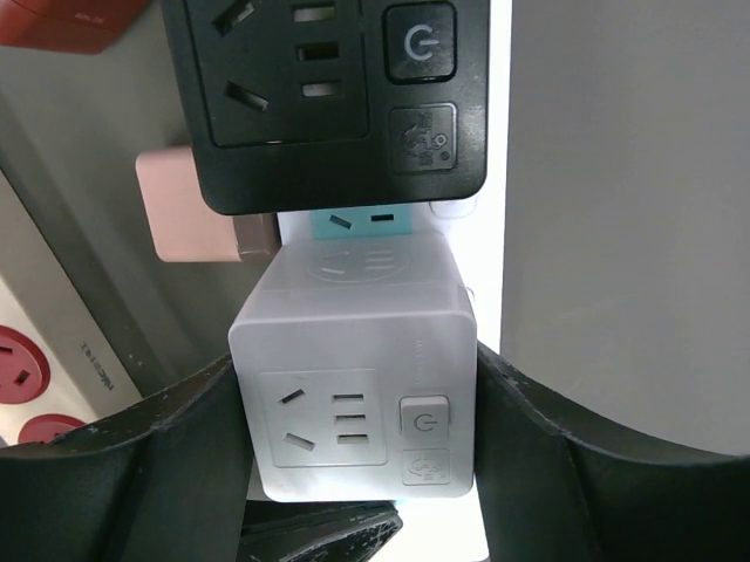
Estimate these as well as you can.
### How far should the jaws open to grab the big white adapter at pixel (353,338)? Reply in plain English.
Maybe 58 millimetres.

### What's the length of the vector from the big white adapter at pixel (353,338) to the black cube adapter at pixel (321,104)? Reply in plain English.
Approximately 51 millimetres.

### Guess how far the black cube adapter at pixel (321,104) is from the lens. Reply in plain English.
It's roughly 86 millimetres from the lens.

